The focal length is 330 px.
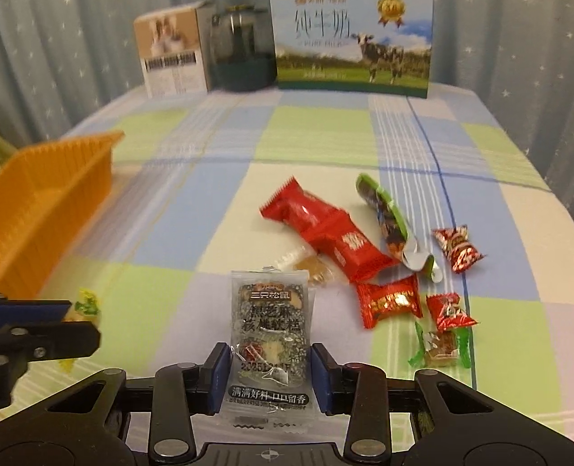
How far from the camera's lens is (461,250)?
0.822 feet

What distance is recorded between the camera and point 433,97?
21.77 inches

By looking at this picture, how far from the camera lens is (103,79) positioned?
0.847m

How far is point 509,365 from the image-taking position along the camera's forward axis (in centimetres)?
18.6

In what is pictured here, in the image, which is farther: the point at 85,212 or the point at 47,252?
the point at 85,212

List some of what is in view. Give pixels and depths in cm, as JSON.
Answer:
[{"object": "grey packet", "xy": [270, 333], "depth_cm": 13.8}, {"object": "table", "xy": [180, 211], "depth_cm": 33.1}]

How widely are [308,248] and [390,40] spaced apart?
1.428 feet

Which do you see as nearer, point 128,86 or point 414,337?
point 414,337

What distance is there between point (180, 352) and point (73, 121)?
1160 mm

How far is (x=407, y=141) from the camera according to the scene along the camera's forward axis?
16.35 inches

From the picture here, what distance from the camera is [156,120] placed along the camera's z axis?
528mm

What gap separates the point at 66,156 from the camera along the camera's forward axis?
0.365 metres

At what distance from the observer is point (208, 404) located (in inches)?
3.43

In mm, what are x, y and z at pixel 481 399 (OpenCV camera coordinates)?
(50, 40, 67)

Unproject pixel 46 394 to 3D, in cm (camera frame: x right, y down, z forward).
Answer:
(-18.1, 11.6, 18.3)

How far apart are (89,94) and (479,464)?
1162mm

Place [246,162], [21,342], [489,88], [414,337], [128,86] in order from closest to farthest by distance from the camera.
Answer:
[21,342] < [414,337] < [246,162] < [489,88] < [128,86]

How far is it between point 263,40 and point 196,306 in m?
0.505
